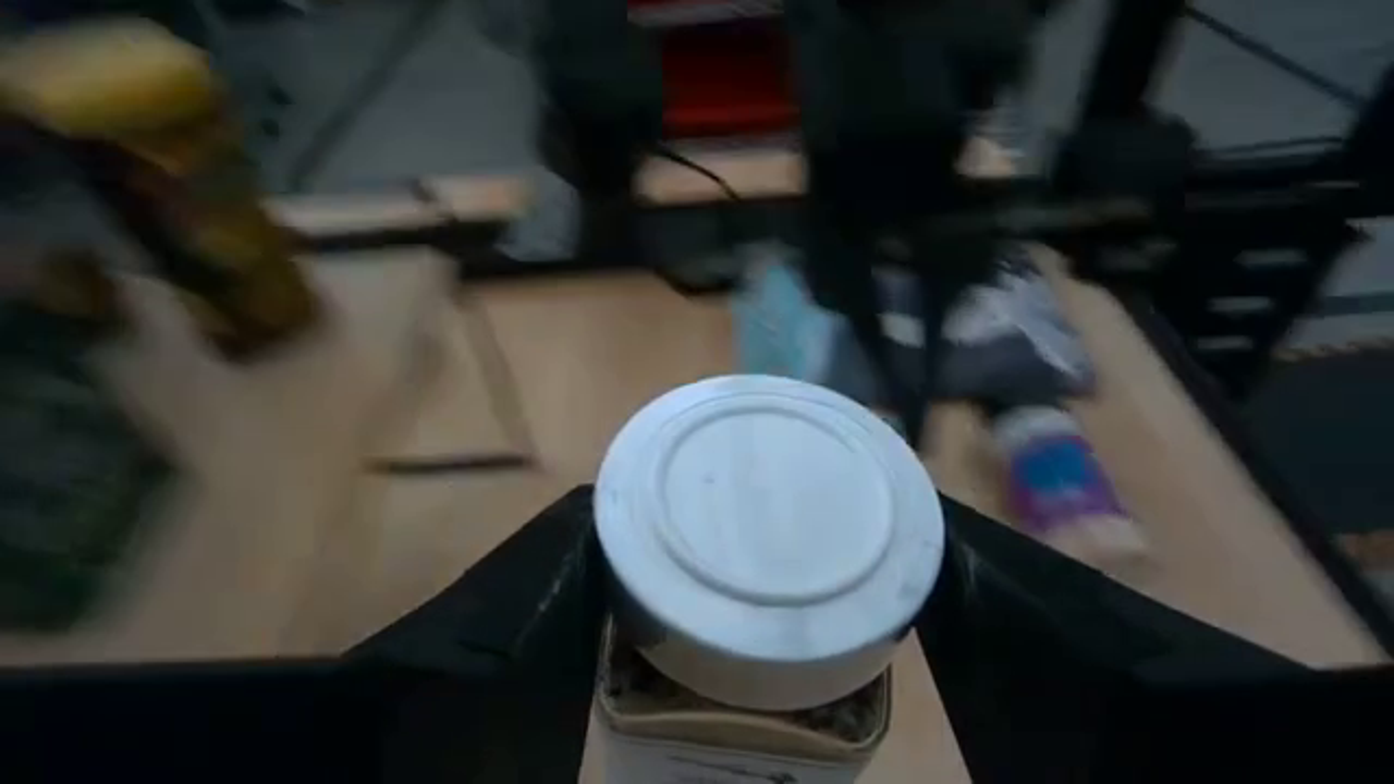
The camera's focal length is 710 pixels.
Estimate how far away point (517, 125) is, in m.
2.756
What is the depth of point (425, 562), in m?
0.372
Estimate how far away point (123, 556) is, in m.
0.202
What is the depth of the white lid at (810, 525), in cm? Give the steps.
Physical size ≈ 4.3 cm
Endpoints: (598, 490), (942, 547)
Apparent size = √((942 − 598)² + (547 − 490)²) = 349 px
Distance from the camera = focal length × physical size ÷ apparent size = 710 × 4.3 ÷ 349 = 8.7 cm
